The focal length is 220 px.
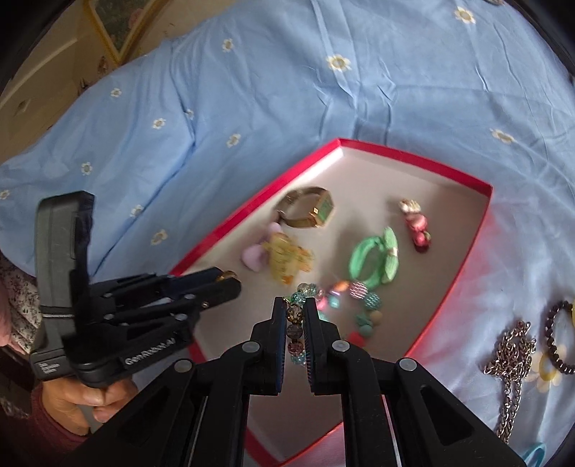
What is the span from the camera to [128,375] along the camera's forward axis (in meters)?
0.078

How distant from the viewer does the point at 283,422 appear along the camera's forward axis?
11.5 centimetres

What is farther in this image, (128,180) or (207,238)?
(128,180)

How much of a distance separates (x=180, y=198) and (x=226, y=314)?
0.372 metres

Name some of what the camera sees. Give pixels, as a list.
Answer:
- limp bead bracelet (337,298)

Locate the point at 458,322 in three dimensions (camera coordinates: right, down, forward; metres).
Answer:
(0.115, 0.052, 0.114)

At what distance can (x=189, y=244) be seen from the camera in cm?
31.5

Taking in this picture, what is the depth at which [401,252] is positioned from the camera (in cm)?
16.8

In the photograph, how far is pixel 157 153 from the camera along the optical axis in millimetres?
569

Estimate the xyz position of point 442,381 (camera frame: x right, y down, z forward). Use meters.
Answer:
(0.094, 0.084, 0.094)

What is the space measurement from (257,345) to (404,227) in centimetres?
16.5

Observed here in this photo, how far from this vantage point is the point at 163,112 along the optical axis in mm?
572

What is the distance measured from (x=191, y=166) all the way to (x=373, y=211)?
56.6cm

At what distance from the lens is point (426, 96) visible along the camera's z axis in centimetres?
26.7

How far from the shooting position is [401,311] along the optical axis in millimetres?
138

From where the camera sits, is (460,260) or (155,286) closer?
(460,260)

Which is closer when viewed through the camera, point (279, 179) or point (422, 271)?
point (422, 271)

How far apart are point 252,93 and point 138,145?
16.72 inches
